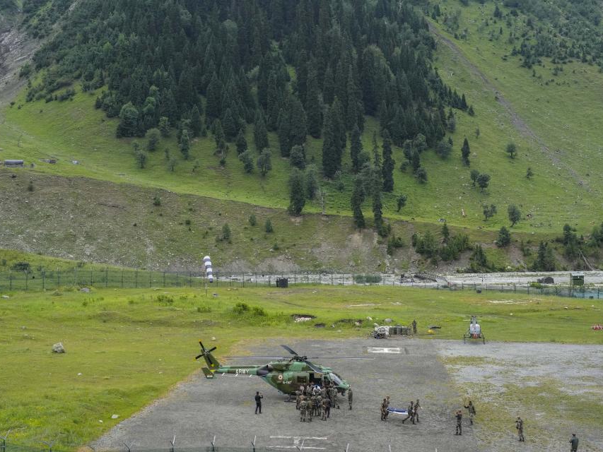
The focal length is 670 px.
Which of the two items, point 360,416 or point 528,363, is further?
point 528,363

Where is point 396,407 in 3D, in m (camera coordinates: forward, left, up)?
(41.35, -5.88, -11.22)

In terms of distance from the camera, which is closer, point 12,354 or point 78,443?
point 78,443

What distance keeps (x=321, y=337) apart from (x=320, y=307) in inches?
656

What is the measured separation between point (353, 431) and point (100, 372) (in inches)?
767

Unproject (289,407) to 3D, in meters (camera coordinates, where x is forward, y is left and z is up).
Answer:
(42.42, 0.75, -11.44)

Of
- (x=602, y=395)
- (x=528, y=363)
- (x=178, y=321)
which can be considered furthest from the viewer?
(x=178, y=321)

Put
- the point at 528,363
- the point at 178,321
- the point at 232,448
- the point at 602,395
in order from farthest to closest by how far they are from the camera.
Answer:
the point at 178,321 > the point at 528,363 > the point at 602,395 > the point at 232,448

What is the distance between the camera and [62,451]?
1275 inches

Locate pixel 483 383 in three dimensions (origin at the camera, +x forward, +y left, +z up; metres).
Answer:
(46.78, -12.74, -10.99)

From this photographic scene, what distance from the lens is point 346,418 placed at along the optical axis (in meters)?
39.8

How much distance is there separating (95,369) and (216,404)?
1071cm

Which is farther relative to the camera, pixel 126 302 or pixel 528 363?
pixel 126 302

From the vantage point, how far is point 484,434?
3685 cm

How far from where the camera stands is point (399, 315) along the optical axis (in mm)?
72845

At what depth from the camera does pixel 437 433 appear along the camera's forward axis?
37.1 metres

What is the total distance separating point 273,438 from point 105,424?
31.1 feet

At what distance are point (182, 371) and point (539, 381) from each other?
2563cm

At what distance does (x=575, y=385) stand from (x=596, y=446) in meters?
11.8

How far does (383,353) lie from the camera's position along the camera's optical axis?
55775mm

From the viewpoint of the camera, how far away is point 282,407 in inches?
1663

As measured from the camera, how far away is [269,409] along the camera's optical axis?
4169 centimetres

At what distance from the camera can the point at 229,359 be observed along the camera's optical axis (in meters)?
52.3
